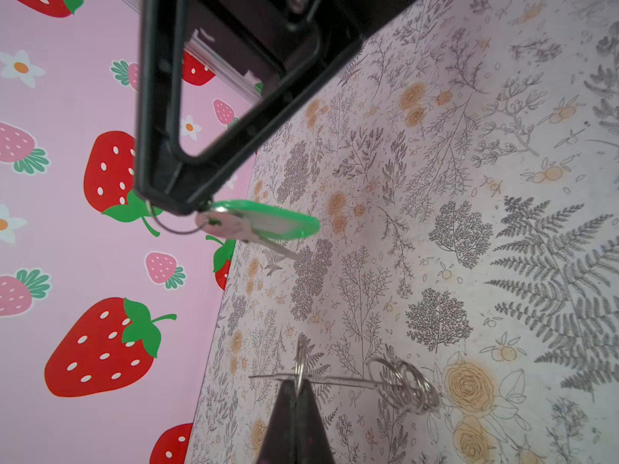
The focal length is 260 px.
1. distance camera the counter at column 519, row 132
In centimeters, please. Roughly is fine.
~28 cm
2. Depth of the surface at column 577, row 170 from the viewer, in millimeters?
~237 mm
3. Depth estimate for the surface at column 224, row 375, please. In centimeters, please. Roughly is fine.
~51 cm
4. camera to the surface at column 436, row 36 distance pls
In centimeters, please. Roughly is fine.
~41 cm
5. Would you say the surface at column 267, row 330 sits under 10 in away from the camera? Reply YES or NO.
NO
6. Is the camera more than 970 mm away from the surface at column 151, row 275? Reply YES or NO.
NO
